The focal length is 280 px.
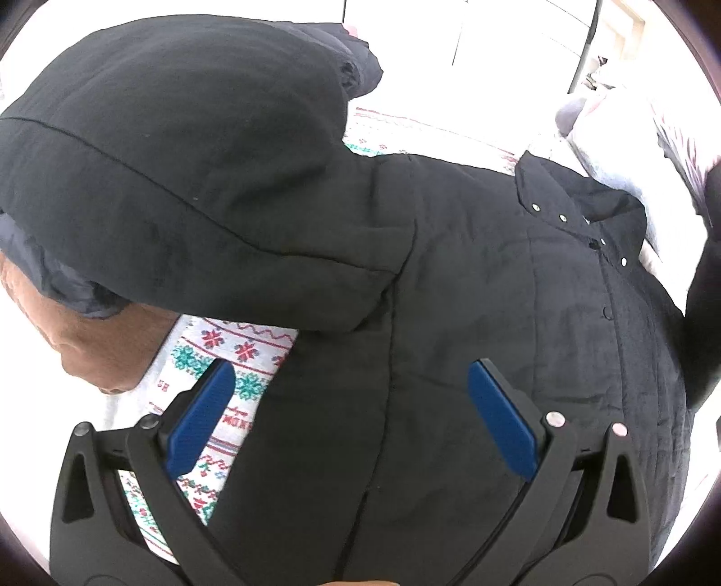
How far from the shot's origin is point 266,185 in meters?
0.153

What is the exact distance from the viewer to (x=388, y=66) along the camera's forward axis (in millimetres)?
740

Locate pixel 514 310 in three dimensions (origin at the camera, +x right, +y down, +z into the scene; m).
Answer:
(0.139, 0.021, 0.206)

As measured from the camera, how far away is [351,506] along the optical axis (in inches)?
4.85

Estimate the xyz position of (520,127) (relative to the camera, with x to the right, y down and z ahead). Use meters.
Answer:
(0.469, -0.435, 0.572)

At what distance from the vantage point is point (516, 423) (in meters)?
0.067

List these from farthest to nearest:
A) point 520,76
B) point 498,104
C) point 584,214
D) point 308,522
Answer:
point 520,76
point 498,104
point 584,214
point 308,522

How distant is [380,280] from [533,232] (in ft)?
0.689

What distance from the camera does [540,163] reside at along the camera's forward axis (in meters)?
0.349

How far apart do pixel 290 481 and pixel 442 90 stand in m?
0.909

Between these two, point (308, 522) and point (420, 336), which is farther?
point (420, 336)

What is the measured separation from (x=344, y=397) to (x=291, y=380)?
0.112ft

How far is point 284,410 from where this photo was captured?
0.500 feet

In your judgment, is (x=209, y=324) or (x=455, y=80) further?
(x=455, y=80)

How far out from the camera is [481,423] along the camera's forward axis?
157 millimetres

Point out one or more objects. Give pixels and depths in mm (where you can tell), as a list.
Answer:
- black coat (451, 293): 206 mm
- patterned sheet (235, 356)

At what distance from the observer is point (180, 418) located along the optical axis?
65mm

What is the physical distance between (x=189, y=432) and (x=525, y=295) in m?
0.258
